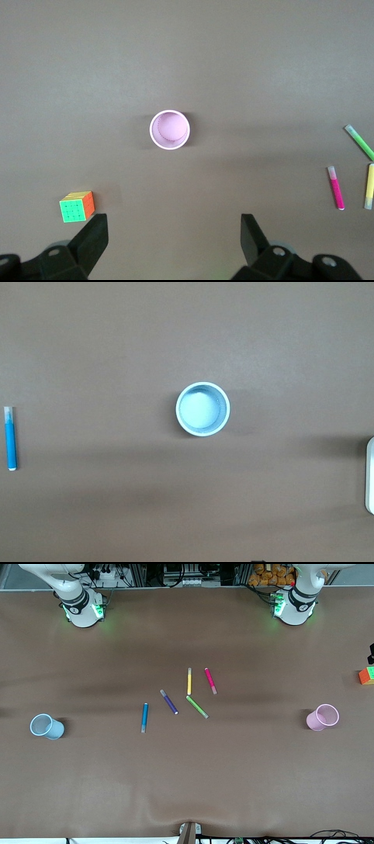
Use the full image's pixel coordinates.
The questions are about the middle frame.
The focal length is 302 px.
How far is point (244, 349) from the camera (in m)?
0.571
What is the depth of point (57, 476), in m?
0.629
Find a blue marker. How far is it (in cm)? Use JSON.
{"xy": [11, 438], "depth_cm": 60.8}
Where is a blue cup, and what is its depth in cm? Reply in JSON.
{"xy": [203, 409], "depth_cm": 58.0}
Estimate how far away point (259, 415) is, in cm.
59.1
